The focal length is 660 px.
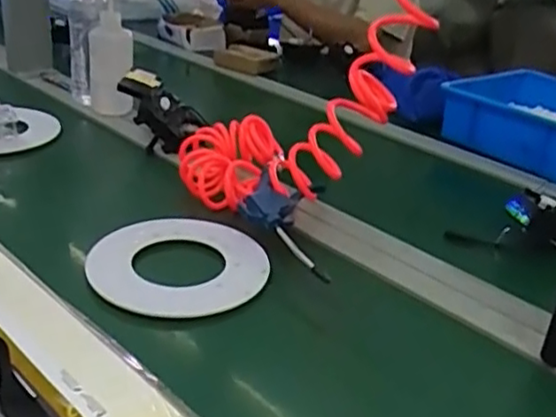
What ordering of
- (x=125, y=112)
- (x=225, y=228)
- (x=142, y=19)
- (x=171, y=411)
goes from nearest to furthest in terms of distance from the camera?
1. (x=171, y=411)
2. (x=225, y=228)
3. (x=125, y=112)
4. (x=142, y=19)

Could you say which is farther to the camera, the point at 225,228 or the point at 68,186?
the point at 68,186

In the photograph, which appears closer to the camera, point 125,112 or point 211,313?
point 211,313

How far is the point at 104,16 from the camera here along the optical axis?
42.60 inches

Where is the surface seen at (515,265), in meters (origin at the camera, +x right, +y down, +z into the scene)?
(0.298, 0.071, 0.837)

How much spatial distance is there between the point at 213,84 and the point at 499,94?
0.60m

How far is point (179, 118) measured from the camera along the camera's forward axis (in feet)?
3.23

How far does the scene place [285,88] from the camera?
4.620 feet

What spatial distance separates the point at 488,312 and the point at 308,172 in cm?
27.8

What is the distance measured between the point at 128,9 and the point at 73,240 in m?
0.89

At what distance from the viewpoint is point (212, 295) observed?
666 millimetres

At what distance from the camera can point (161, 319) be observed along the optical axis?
24.82 inches

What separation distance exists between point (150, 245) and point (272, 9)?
3.453 feet

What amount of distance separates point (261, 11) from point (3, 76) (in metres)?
0.62

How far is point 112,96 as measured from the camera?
106.0 cm

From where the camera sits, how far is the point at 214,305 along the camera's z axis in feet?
2.12

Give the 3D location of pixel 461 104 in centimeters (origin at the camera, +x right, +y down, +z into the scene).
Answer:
(30.6, -17.4, 111.5)

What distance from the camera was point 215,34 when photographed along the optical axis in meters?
1.52

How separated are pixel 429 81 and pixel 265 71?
0.35m

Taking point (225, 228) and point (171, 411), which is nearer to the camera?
point (171, 411)

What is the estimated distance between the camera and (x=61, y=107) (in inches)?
46.84

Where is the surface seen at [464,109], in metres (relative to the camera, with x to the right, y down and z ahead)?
(0.311, -0.165, 1.116)

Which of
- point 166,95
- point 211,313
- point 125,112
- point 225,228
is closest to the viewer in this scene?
point 211,313
